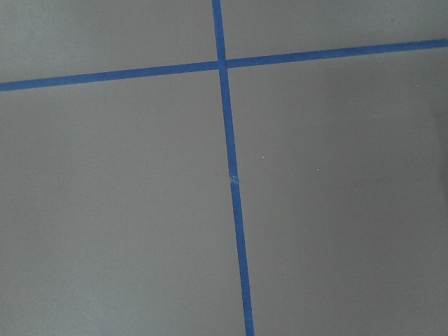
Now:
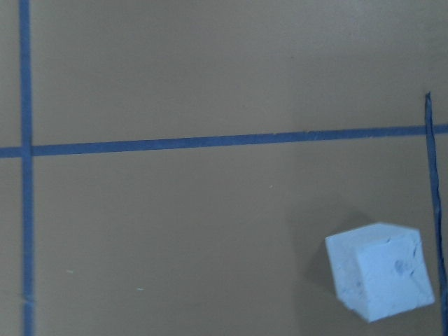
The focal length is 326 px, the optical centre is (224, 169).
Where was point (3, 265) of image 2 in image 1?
[211, 154]
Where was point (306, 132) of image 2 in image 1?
[446, 39]
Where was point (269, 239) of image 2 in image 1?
[416, 128]
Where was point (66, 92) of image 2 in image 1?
[250, 15]
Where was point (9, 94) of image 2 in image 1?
[206, 19]
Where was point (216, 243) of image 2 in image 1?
[374, 133]
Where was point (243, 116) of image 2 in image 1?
[393, 28]
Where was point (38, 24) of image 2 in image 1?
out of view
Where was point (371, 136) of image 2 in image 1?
out of view
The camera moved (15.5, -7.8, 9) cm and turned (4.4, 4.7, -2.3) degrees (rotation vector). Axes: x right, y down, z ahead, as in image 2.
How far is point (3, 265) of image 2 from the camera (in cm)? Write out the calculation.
Match in image 1: (211, 154)
Lens distortion: small
With the camera's turn undone = (211, 154) rotated by (-4.4, -4.7, 2.3) degrees = (184, 178)
Disparity in x = 184 − 3 = 181 px
Pixels from centre = 184 − 224 = -40 px
Depth = (focal length × move right − pixels from centre × move ahead) ÷ disparity = (326 × 15.5 − (-40) × 9) ÷ 181 = (5053 − (-360)) ÷ 181 = 5413 ÷ 181 = 29.9 cm
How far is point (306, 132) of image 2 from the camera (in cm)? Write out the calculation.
Match in image 1: (446, 39)
Lens distortion: small
With the camera's turn undone = (446, 39) rotated by (-4.4, -4.7, 2.3) degrees = (408, 81)
Disparity in x = 408 − 306 = 102 px
Pixels from centre = 408 − 224 = 184 px
Depth = (focal length × move right − pixels from centre × move ahead) ÷ disparity = (326 × 15.5 − 184 × 9) ÷ 102 = (5053 − 1656) ÷ 102 = 3397 ÷ 102 = 33.3 cm
